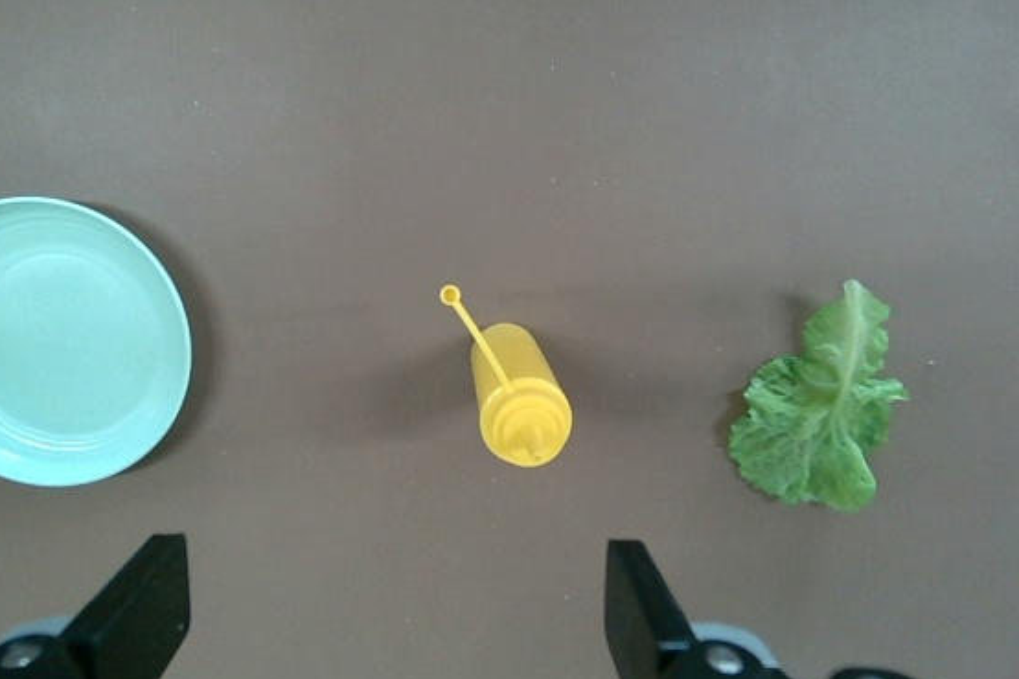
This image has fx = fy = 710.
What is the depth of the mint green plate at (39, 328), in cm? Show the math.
Real size ≈ 19.9 cm
Edges: (41, 197), (41, 484)
Size in the image = 484 − 197 = 287 px
Distance from the camera = focal length × real size / size in the image = 710 × 19.9 / 287 = 49.2 cm
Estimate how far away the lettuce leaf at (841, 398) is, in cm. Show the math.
Real size ≈ 10.0 cm
Edges: (759, 370), (889, 415)
Size in the image = √((889 − 759)² + (415 − 370)²) = 138 px
Distance from the camera = focal length × real size / size in the image = 710 × 10.0 / 138 = 51.4 cm
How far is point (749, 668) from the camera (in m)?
0.10
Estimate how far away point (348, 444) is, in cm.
51.3
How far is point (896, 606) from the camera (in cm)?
54.0
